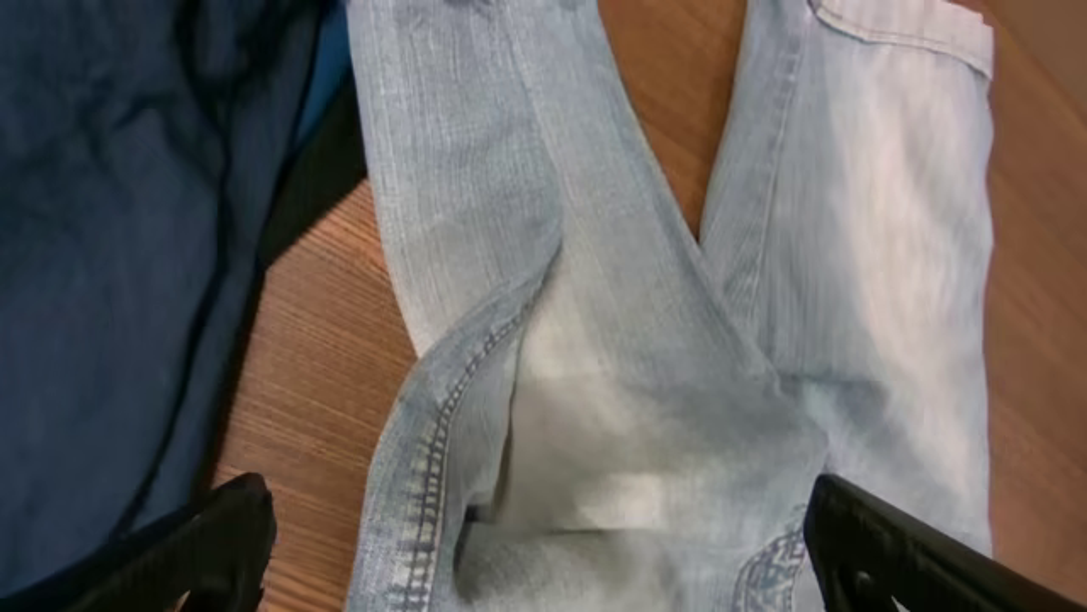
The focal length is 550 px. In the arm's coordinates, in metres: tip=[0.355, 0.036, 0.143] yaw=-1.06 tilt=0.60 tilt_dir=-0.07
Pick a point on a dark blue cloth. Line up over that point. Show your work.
Dark blue cloth: at (153, 87)
Spot straight below the gripper: (435, 411)
Gap right in the picture ≈ -0.091 m
Gap up in the picture ≈ 0.105 m
Picture right, in the arm's axes = (cos(yaw), sin(yaw)) = (cos(-1.06), sin(-1.06)) = (0.489, -0.872)
Picture up, in the arm's axes = (-sin(yaw), cos(yaw)) = (0.872, 0.489)
Move = gap right * picture right + gap up * picture up = -0.091 * (0.489, -0.872) + 0.105 * (0.872, 0.489) = (0.047, 0.131) m
Goal = tip + move = (0.355, 0.036) + (0.047, 0.131) = (0.402, 0.167) m
Length of the move = sqrt(0.047^2 + 0.131^2) = 0.139 m
Lined up before the move (within 0.02 m)? 0.139 >= 0.02, so no
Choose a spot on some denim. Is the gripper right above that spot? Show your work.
Denim: at (658, 373)
Spot straight below the gripper: (435, 411)
Gap right in the picture ≈ 0.093 m
Gap up in the picture ≈ 0.011 m
Picture right, in the arm's axes = (cos(yaw), sin(yaw)) = (cos(-1.06), sin(-1.06)) = (0.489, -0.872)
Picture up, in the arm's axes = (-sin(yaw), cos(yaw)) = (0.872, 0.489)
Move = gap right * picture right + gap up * picture up = 0.093 * (0.489, -0.872) + 0.011 * (0.872, 0.489) = (0.055, -0.076) m
Goal = tip + move = (0.355, 0.036) + (0.055, -0.076) = (0.410, -0.040) m
Length of the move = sqrt(0.055^2 + (-0.076)^2) = 0.094 m
Lined up (within 0.02 m)? 0.094 >= 0.02, so no
